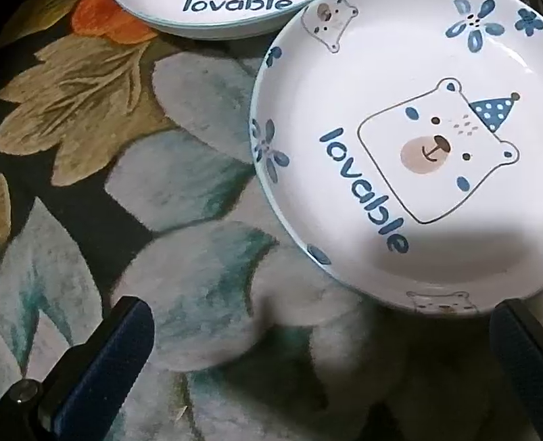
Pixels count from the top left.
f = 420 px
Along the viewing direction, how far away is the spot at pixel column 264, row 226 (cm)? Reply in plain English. The spot at pixel column 264, row 226 sits 21.1 centimetres from the camera.
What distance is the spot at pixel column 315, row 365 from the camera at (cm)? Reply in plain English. The spot at pixel column 315, row 365 lies at roughly 19.1 centimetres from the camera.
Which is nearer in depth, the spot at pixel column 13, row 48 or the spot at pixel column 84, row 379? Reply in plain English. Looking at the spot at pixel column 13, row 48 and the spot at pixel column 84, row 379, what sits nearer the lens is the spot at pixel column 84, row 379.
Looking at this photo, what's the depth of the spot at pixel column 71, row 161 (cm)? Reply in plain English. The camera sees the spot at pixel column 71, row 161 at a depth of 24.0 centimetres.
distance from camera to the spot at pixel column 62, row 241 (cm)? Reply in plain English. The camera sees the spot at pixel column 62, row 241 at a depth of 22.8 centimetres.
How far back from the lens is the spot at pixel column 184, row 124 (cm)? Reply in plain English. Seen from the camera, the spot at pixel column 184, row 124 lies at a depth of 23.3 centimetres.
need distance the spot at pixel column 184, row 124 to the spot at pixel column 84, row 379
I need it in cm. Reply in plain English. A straight line from the spot at pixel column 184, row 124 to the spot at pixel column 84, row 379 would be 17.9 centimetres long.
